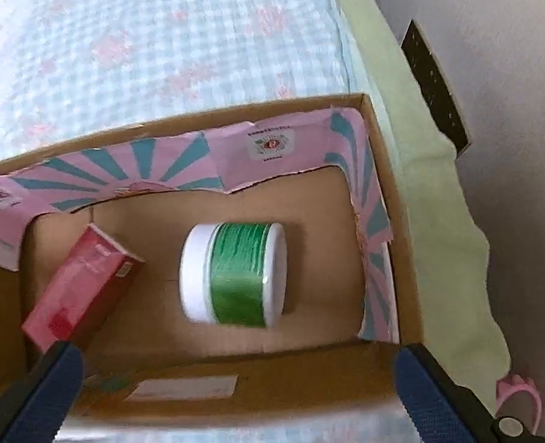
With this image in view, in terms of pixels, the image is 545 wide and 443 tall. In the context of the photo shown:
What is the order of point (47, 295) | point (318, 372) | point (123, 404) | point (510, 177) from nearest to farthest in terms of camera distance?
point (123, 404) → point (318, 372) → point (47, 295) → point (510, 177)

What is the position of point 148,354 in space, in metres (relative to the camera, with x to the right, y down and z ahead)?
(-0.092, 0.100, 0.255)

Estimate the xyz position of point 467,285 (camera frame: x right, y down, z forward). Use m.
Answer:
(0.164, 0.050, 0.276)

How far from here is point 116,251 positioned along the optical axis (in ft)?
0.800

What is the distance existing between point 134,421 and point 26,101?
351 millimetres

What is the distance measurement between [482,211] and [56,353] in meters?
0.541

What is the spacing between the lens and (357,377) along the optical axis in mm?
190

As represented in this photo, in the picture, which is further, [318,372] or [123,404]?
[318,372]

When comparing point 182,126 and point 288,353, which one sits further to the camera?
point 288,353

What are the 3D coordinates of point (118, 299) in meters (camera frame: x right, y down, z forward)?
(-0.117, 0.060, 0.263)

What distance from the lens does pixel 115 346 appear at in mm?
257

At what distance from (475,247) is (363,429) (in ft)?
0.577

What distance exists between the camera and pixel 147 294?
0.876ft

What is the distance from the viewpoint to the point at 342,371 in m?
0.203

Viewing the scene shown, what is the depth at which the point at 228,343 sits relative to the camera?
0.836ft

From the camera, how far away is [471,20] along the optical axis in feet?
1.265

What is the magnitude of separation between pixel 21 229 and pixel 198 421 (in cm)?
23.5

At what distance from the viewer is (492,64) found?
37.7cm

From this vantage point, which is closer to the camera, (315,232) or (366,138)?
(366,138)

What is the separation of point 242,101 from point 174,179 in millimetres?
97

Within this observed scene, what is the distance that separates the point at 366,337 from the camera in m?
0.237

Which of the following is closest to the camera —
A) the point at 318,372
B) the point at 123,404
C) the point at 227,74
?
the point at 123,404

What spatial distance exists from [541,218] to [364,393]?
339 millimetres
